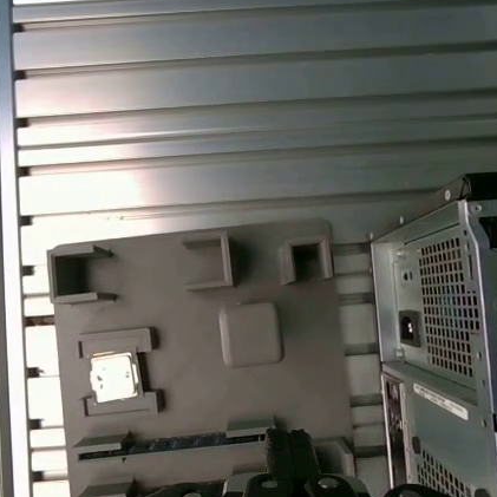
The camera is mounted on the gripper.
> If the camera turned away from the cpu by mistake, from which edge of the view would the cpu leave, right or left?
left
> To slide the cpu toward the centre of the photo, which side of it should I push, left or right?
left
